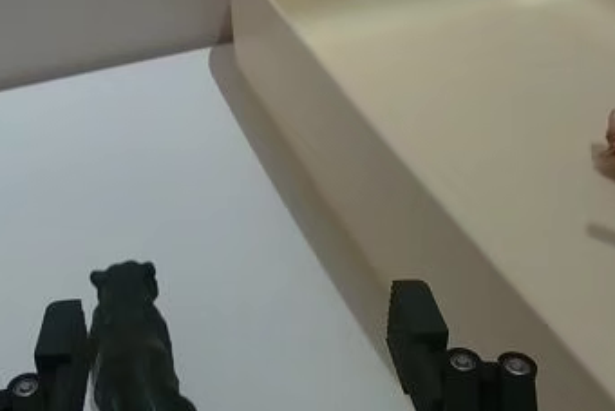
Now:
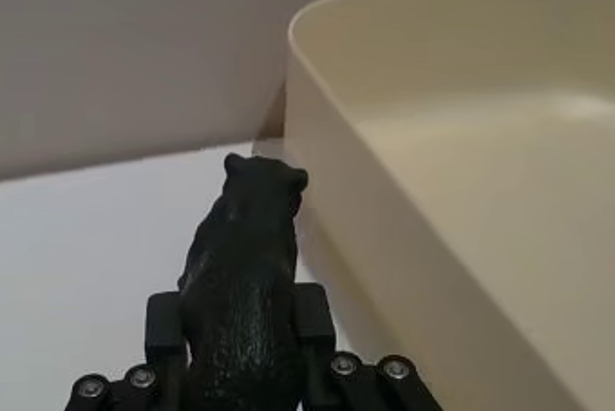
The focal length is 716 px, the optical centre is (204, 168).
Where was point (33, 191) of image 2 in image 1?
[1, 105]
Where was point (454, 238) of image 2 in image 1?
[394, 117]
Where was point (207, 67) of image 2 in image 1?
out of view
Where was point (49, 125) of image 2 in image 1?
[10, 43]
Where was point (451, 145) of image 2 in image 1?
[399, 37]
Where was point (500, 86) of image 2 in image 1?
out of view
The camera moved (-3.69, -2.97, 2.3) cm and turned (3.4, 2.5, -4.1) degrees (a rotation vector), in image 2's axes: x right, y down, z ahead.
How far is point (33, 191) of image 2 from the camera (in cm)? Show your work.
In image 1: (1, 105)
Lens distortion: small
Corrected for the turn = (1, 105) rotated by (-3.4, -2.5, 4.1) degrees = (-29, 131)
Disparity in x = -29 − 33 = -62 px
Pixels from centre = -29 − 204 = -233 px
Depth = (focal length × move right − pixels from centre × move ahead) ÷ disparity = (716 × (-3.69) − (-233) × 2.3) ÷ (-62) = (-2642.04 − (-535.9)) ÷ (-62) = -2106.14 ÷ (-62) = 34.0 cm
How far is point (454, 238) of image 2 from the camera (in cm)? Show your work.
In image 1: (394, 117)
Lens distortion: small
Corrected for the turn = (394, 117) rotated by (-3.4, -2.5, 4.1) degrees = (362, 172)
Disparity in x = 362 − 454 = -92 px
Pixels from centre = 362 − 204 = 158 px
Depth = (focal length × move right − pixels from centre × move ahead) ÷ disparity = (716 × (-3.69) − 158 × 2.3) ÷ (-92) = (-2642.04 − 363.4) ÷ (-92) = -3005.44 ÷ (-92) = 32.7 cm
